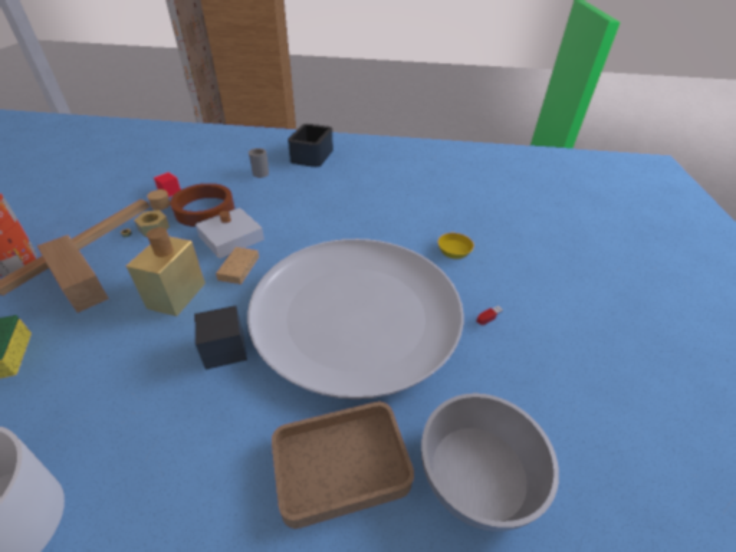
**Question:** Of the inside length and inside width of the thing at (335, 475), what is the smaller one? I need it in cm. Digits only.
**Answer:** 7.4

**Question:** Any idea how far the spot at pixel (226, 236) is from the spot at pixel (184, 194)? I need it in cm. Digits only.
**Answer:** 15.1

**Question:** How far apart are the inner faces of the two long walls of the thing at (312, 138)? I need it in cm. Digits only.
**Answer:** 5.0

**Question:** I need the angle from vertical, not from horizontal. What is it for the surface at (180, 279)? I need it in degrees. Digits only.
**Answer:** 0

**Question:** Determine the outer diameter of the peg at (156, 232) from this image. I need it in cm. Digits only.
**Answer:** 2.1

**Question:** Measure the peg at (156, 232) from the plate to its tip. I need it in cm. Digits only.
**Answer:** 2.6

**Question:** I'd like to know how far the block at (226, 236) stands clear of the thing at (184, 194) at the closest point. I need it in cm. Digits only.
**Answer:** 1.4

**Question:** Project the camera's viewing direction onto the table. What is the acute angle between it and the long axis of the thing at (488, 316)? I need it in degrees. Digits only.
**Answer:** 56

